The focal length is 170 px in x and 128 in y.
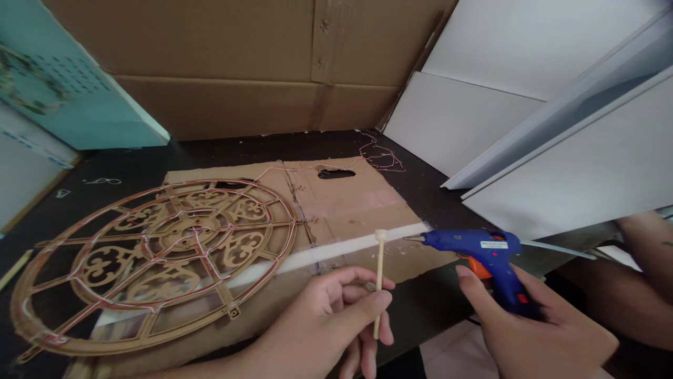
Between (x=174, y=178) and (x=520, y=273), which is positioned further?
(x=174, y=178)

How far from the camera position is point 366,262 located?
22.2 cm

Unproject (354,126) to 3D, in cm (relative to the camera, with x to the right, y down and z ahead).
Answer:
(7.3, -29.9, 59.1)

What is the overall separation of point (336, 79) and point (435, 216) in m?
0.448

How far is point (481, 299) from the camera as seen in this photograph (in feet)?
0.548

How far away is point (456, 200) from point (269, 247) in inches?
15.33

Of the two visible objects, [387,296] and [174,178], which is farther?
[174,178]

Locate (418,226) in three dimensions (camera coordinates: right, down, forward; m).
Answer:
(0.146, 0.084, 0.291)

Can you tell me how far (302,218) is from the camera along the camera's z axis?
266 millimetres

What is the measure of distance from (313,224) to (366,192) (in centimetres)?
13.9

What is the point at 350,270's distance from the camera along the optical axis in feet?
0.595

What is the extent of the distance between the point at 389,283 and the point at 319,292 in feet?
0.239

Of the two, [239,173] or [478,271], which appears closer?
[478,271]

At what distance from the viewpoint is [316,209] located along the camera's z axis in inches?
11.18

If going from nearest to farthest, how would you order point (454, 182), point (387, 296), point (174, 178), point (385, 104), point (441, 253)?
point (387, 296) < point (441, 253) < point (174, 178) < point (454, 182) < point (385, 104)

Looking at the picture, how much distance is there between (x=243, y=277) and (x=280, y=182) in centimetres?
20.1

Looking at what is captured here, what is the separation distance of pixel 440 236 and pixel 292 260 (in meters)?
0.184

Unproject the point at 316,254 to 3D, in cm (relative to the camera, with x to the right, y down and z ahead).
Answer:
(-2.3, 11.4, 22.5)

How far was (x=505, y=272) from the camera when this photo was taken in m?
0.178

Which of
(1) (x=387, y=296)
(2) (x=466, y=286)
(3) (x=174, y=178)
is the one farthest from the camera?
(3) (x=174, y=178)

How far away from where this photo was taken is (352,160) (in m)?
0.423

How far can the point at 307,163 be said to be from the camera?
383 millimetres

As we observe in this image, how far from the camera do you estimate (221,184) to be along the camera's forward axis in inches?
11.74
